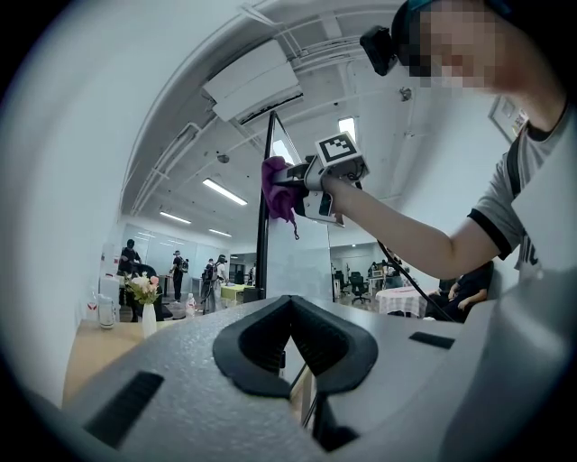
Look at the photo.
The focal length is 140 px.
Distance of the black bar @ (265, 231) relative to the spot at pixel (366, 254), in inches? 224
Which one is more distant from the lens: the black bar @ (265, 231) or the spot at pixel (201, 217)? spot at pixel (201, 217)
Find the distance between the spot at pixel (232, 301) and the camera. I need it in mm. 2998
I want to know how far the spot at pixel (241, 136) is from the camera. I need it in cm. 217
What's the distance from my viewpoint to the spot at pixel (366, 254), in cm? 491
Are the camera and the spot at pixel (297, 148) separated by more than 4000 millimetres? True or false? False
